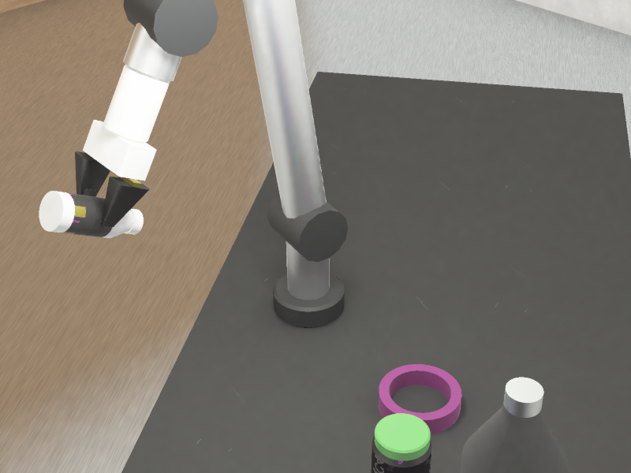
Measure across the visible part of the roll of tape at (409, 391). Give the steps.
Actual span ≈ 10.4 cm
Opposite edges: (380, 382), (460, 409)
Span in pixels = √((460 − 380)² + (409 − 382)²) = 84 px
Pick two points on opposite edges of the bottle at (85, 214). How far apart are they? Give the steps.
Actual span ≈ 12.3 cm
Opposite edges: (39, 209), (142, 222)
Span in pixels = √((142 − 39)² + (222 − 209)²) = 104 px
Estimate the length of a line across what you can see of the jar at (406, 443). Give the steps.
Actual span ≈ 6.1 cm
Opposite edges: (372, 443), (431, 443)
Span in pixels = 431 − 372 = 59 px
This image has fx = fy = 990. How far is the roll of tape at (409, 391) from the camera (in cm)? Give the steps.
Depth = focal length × actual span / span in pixels = 990 × 10.4 / 84 = 122.6 cm
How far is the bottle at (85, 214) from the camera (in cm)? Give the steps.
Depth = focal length × actual span / span in pixels = 990 × 12.3 / 104 = 117.1 cm
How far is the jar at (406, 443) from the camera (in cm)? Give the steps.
Depth = focal length × actual span / span in pixels = 990 × 6.1 / 59 = 102.4 cm
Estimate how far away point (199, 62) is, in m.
3.696
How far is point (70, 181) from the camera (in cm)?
296.5
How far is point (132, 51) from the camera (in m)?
1.069
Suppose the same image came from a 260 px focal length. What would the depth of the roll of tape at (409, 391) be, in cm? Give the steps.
Depth = focal length × actual span / span in pixels = 260 × 10.4 / 84 = 32.2 cm
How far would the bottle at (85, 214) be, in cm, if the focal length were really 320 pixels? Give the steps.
Depth = focal length × actual span / span in pixels = 320 × 12.3 / 104 = 37.8 cm
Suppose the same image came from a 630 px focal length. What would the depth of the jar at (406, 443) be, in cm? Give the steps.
Depth = focal length × actual span / span in pixels = 630 × 6.1 / 59 = 65.1 cm
